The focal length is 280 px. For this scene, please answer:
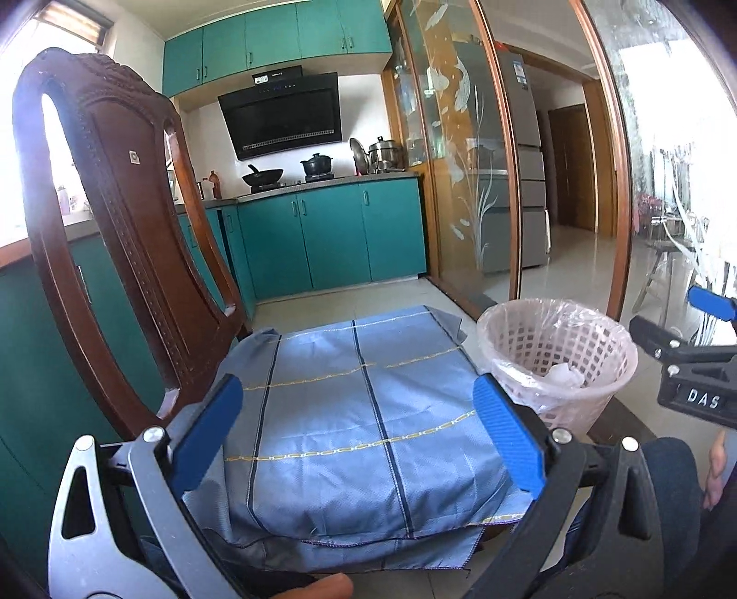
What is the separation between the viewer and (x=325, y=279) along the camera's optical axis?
200.4 cm

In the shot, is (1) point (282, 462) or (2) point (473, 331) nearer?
(1) point (282, 462)

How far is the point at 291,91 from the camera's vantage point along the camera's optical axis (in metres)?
1.649

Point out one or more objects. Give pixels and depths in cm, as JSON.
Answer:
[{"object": "carved wooden dining chair", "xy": [124, 221], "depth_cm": 24.7}, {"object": "cloth-covered table", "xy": [359, 406], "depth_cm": 37.0}]

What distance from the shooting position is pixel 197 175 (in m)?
2.042

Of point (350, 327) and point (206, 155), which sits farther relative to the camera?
point (206, 155)

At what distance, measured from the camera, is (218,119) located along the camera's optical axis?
6.293 ft

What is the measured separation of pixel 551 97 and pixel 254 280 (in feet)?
17.104

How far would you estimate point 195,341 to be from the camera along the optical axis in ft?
1.190

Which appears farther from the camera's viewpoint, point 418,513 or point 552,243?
point 552,243

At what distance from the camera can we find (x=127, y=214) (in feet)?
0.841

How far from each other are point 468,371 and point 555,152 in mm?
5144

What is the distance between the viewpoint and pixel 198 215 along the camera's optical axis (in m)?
0.473

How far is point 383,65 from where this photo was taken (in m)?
1.802

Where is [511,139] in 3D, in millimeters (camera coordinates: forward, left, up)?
(789, -551, 558)

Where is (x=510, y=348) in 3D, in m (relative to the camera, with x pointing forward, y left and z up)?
(0.464, -0.284, -0.097)

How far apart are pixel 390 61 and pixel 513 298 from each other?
6.862ft

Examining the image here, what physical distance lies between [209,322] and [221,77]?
2.103 m
